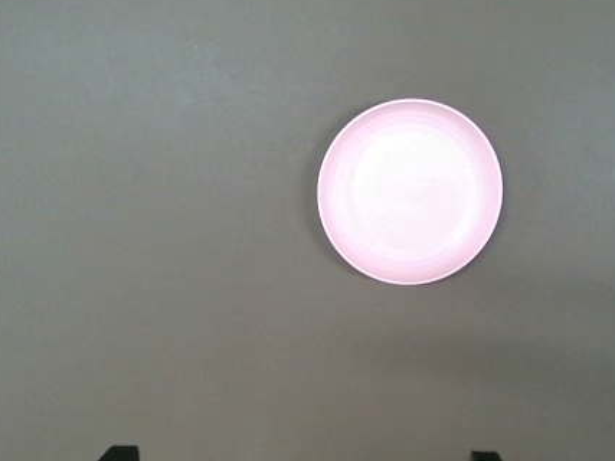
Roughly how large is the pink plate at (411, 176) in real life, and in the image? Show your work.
Actual size ≈ 19.8 cm
Opposite edges: (410, 100), (410, 284)
Apparent size = 284 - 100 = 184 px
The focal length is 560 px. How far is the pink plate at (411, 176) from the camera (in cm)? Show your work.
Depth = focal length · actual size / apparent size = 560 · 19.8 / 184 = 60.3 cm
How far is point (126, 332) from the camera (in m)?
0.66
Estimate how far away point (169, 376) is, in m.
0.67
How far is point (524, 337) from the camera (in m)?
0.66
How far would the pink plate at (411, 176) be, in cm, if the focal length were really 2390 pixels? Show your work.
Depth = focal length · actual size / apparent size = 2390 · 19.8 / 184 = 257.2 cm
